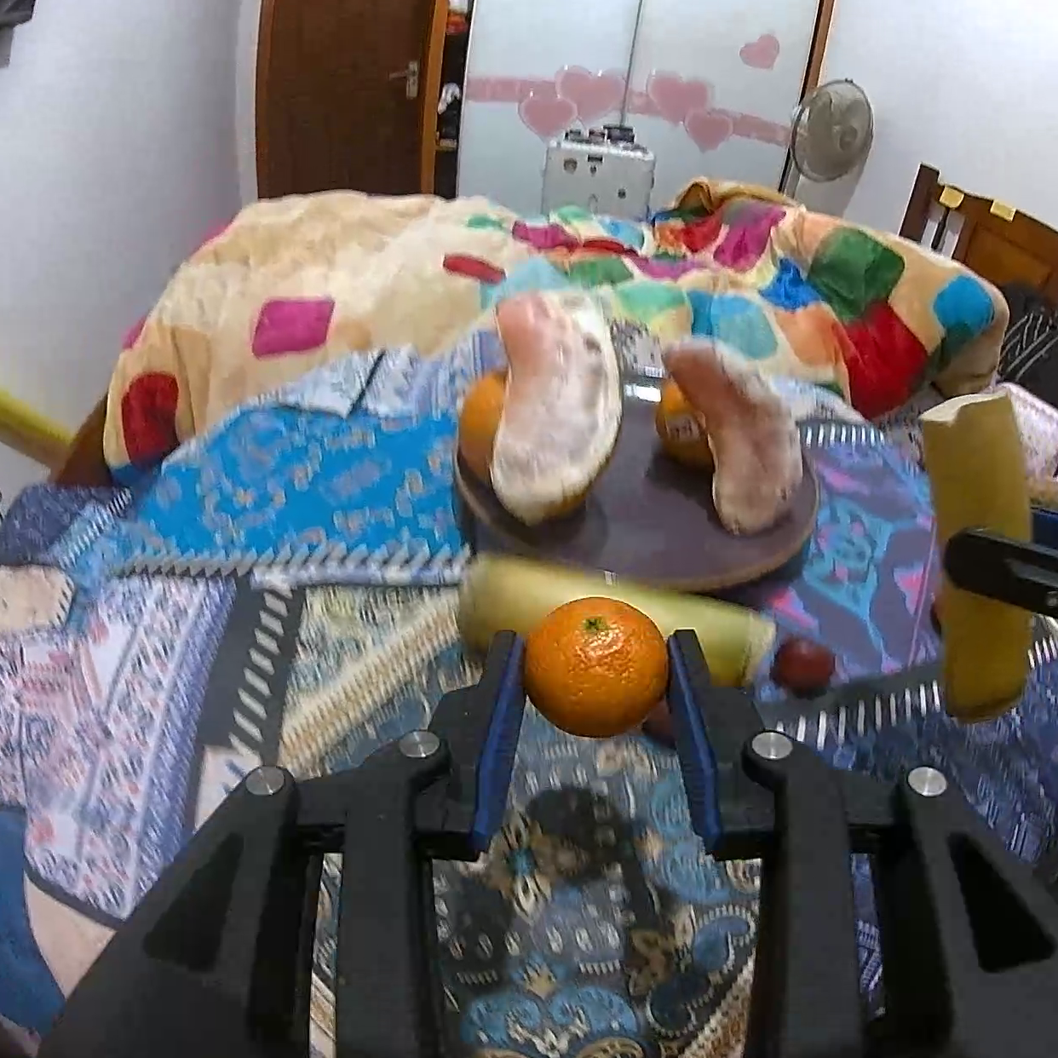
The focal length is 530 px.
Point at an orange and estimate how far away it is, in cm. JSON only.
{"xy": [598, 654], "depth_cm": 10.5}
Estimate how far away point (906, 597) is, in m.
0.241
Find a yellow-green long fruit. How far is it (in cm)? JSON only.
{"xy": [972, 446], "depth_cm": 12.4}
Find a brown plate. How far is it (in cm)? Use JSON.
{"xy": [646, 523], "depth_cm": 25.4}
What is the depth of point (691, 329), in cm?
57.0
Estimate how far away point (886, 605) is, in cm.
23.6
